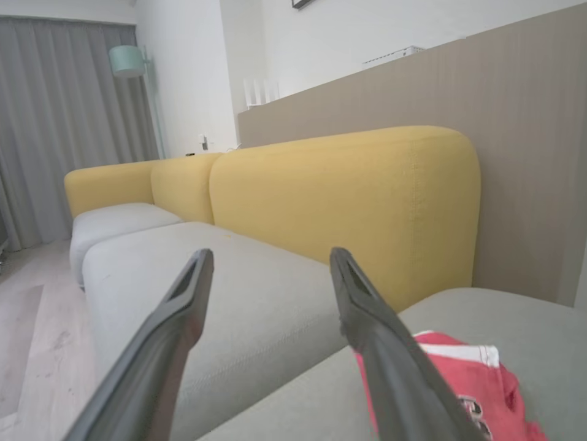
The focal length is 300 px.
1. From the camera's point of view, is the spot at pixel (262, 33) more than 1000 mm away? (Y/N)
Y
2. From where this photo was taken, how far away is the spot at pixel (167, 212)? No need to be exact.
178 cm or so.
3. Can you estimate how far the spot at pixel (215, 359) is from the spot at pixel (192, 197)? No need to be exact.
I get 129 cm.
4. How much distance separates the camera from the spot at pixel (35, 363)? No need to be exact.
95 cm from the camera.
